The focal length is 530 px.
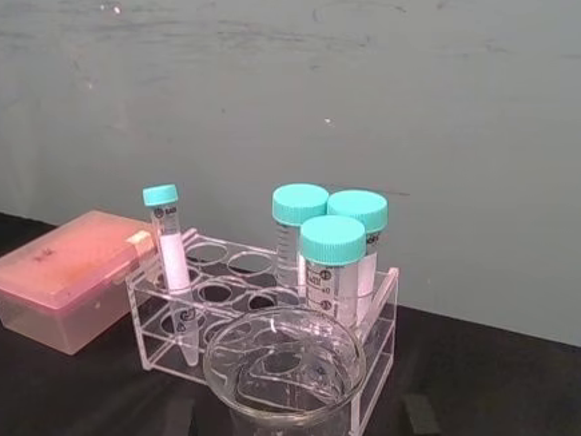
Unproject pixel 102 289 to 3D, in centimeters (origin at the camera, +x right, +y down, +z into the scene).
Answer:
(-13.8, 5.2, 37.7)

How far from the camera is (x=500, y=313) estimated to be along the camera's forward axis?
27.13 inches

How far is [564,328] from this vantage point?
66.2cm

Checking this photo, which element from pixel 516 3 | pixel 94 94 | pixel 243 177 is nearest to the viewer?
pixel 516 3

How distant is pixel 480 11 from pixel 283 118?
0.865 ft

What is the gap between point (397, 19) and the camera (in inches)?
23.25

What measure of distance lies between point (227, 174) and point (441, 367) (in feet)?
1.629

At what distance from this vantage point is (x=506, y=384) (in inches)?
13.20

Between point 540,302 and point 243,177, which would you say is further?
point 243,177

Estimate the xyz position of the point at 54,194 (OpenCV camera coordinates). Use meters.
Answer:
(-0.449, -0.044, 0.973)

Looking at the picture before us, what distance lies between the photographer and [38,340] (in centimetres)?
38.0

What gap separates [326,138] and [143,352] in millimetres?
414

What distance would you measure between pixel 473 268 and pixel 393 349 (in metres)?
0.367

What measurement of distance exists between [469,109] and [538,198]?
129 millimetres

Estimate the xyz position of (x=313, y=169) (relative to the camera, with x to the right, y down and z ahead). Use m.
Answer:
(0.030, -0.065, 0.714)

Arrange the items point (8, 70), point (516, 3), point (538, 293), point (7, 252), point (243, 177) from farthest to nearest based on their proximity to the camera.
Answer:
point (8, 70), point (243, 177), point (538, 293), point (516, 3), point (7, 252)

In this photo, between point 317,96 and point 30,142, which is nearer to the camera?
point 317,96

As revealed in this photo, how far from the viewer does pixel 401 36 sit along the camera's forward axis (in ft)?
1.957

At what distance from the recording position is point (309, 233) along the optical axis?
0.882ft

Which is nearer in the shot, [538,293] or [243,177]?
[538,293]

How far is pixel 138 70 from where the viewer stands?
30.15 inches

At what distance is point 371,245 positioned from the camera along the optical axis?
0.298 m

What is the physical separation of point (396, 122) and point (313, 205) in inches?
14.80
